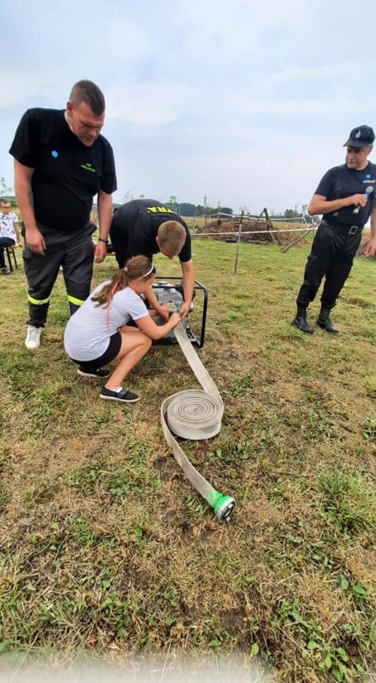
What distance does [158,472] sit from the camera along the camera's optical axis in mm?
1797

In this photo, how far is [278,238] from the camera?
52.3ft

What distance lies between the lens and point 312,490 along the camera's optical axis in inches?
69.2

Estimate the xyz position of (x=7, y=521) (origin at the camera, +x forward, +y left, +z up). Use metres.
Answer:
(1.48, 0.84, -0.84)

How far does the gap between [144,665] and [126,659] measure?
0.21ft

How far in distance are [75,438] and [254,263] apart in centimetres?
808

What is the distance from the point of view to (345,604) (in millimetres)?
1262

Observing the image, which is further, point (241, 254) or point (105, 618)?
point (241, 254)

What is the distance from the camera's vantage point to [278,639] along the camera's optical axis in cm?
116

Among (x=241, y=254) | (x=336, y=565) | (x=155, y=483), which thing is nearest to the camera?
(x=336, y=565)

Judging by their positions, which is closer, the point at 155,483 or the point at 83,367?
the point at 155,483

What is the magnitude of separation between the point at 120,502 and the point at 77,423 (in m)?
0.70

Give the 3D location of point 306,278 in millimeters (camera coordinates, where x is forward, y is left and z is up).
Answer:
(3662, -1365, 731)

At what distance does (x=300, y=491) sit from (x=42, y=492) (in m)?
1.36

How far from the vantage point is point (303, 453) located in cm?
202

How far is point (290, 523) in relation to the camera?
1.57 meters

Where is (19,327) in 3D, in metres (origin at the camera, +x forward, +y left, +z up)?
(3.53, 1.86, 0.16)

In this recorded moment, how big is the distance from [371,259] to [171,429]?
1241 centimetres

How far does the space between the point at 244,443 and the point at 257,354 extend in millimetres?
1344

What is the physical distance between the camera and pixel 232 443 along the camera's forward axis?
2.04 metres

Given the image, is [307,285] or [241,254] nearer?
[307,285]

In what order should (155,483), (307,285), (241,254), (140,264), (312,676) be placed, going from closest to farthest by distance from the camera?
(312,676), (155,483), (140,264), (307,285), (241,254)

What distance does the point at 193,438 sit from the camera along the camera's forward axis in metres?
2.04
